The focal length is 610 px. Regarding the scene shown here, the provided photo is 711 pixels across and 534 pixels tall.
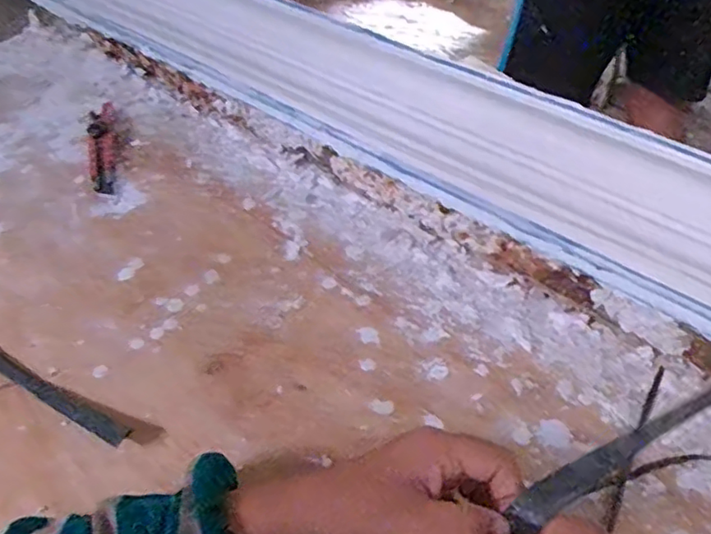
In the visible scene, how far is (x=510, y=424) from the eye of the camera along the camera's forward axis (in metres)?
0.434

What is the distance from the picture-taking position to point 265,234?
573 mm

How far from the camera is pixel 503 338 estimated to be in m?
0.487

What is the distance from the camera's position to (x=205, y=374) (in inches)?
18.36

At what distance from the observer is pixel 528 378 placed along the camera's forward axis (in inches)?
18.16

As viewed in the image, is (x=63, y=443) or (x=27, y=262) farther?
(x=27, y=262)

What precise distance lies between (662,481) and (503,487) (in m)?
0.156

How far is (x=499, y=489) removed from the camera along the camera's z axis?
12.22 inches

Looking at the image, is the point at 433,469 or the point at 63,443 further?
the point at 63,443

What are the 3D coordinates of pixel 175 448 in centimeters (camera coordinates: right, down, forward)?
(-12.5, 12.6, 42.9)

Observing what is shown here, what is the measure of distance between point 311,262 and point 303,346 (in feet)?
0.311

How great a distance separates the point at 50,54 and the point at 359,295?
23.33 inches

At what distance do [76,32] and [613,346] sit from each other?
0.779 m

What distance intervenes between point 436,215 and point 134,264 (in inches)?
10.88

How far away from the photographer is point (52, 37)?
83.1 centimetres

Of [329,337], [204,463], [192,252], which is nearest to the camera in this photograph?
[204,463]

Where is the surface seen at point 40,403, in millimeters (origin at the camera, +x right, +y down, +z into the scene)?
(-232, 101, 456)

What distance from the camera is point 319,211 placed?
0.598m

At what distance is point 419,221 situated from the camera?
57.2 cm

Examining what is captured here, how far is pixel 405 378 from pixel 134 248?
28.3 cm

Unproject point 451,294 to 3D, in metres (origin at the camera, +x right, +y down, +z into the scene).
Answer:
(0.081, 0.024, 0.517)

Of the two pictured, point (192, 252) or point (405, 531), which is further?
point (192, 252)

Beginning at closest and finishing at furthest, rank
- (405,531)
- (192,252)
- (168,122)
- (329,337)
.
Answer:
(405,531) < (329,337) < (192,252) < (168,122)
